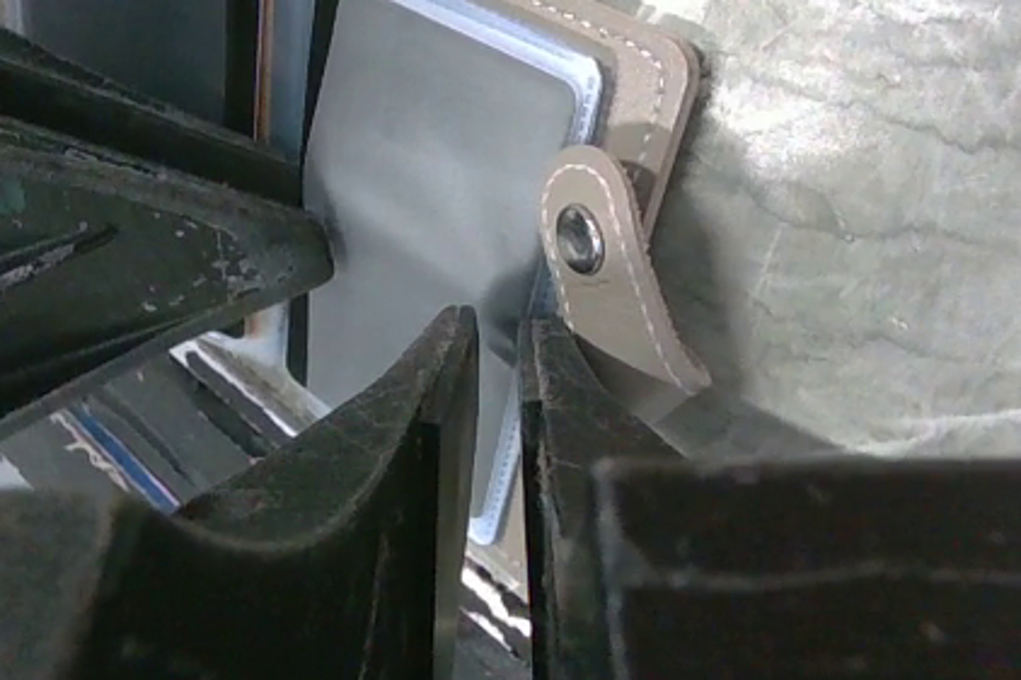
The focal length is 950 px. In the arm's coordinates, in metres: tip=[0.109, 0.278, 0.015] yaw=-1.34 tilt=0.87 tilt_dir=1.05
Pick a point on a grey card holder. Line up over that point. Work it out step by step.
Grey card holder: at (446, 90)
Spot straight below the gripper: (516, 323)
Error right in the picture ≈ -0.013 m
Error up in the picture ≈ 0.035 m
Picture right, in the arm's axes = (cos(yaw), sin(yaw)) = (cos(-1.34), sin(-1.34)) = (0.229, -0.973)
Picture up, in the arm's axes = (-sin(yaw), cos(yaw)) = (0.973, 0.229)
Move = error right · picture right + error up · picture up = -0.013 · (0.229, -0.973) + 0.035 · (0.973, 0.229) = (0.031, 0.021) m
Target = tip + move = (0.109, 0.278) + (0.031, 0.021) = (0.140, 0.299) m
Distance to move = √(0.031² + 0.021²) = 0.037 m
Lined up to begin with (within 0.02 m)? 0.037 ≥ 0.02, so no
